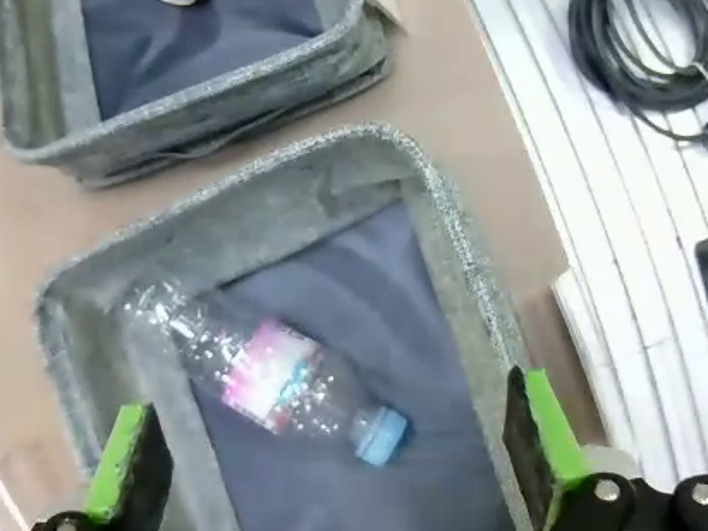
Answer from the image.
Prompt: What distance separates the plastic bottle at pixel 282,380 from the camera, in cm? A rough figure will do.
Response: 31 centimetres.

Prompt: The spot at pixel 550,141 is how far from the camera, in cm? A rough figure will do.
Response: 50 centimetres.

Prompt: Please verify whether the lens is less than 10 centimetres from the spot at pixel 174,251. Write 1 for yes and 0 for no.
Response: 0

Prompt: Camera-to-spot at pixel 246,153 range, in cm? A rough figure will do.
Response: 38 centimetres.

